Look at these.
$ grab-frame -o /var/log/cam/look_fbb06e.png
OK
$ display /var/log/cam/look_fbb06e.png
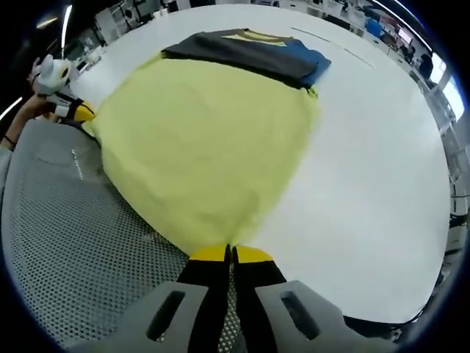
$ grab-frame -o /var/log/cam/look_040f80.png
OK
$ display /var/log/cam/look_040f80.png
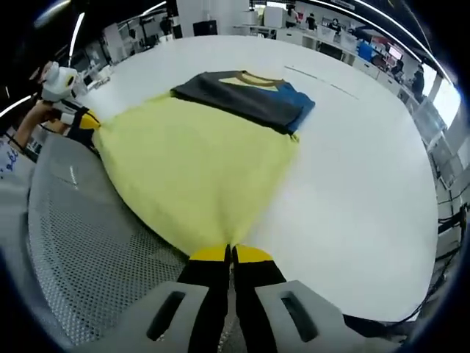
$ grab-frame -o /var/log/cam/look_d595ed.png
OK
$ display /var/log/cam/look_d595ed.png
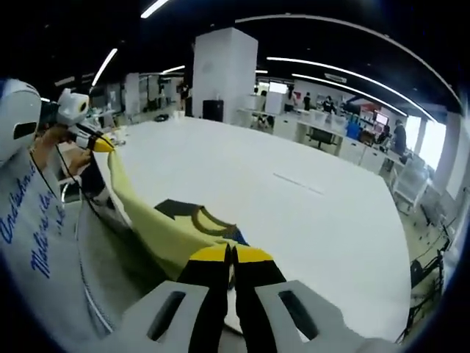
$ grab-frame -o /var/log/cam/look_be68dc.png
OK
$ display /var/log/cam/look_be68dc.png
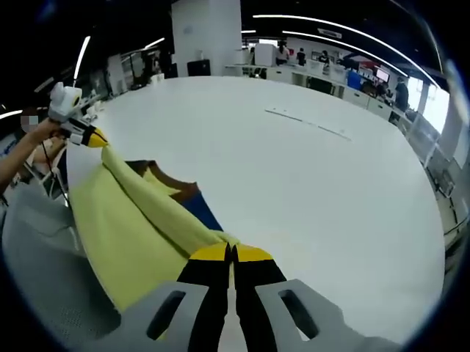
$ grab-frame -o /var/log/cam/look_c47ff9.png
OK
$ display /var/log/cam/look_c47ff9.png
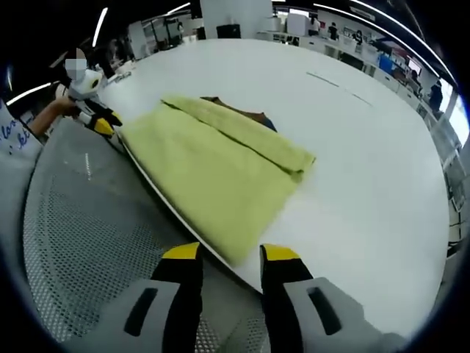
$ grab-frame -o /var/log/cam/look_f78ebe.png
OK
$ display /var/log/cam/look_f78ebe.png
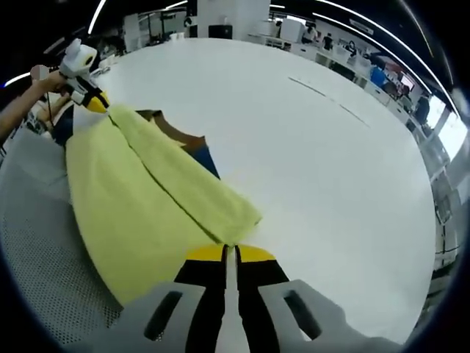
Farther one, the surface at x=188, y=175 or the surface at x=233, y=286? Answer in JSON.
{"value": "surface at x=188, y=175"}
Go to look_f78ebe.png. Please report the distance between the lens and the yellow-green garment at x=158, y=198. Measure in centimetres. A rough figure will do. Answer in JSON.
{"value_cm": 15}
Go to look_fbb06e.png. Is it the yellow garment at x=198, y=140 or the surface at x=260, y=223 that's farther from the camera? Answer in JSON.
{"value": "yellow garment at x=198, y=140"}
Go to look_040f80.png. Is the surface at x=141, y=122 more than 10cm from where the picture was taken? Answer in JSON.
{"value": true}
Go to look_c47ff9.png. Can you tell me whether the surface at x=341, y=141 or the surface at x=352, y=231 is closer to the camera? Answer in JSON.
{"value": "surface at x=352, y=231"}
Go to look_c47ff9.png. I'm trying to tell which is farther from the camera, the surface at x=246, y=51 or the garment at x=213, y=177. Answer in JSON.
{"value": "surface at x=246, y=51"}
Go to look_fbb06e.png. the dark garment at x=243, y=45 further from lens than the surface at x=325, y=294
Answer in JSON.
{"value": true}
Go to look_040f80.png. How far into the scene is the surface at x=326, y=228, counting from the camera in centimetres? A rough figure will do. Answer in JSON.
{"value_cm": 17}
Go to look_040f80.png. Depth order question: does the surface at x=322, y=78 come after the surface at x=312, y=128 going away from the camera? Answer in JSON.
{"value": true}
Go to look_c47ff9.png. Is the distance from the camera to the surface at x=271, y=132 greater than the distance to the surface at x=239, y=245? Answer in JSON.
{"value": true}
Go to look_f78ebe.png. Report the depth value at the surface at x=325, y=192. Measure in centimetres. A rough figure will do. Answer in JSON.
{"value_cm": 17}
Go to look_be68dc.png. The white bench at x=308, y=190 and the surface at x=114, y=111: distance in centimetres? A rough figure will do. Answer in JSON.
{"value_cm": 106}
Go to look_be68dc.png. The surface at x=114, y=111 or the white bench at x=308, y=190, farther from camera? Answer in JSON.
{"value": "surface at x=114, y=111"}
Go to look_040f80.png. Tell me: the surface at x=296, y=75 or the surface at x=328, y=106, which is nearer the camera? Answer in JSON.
{"value": "surface at x=328, y=106"}
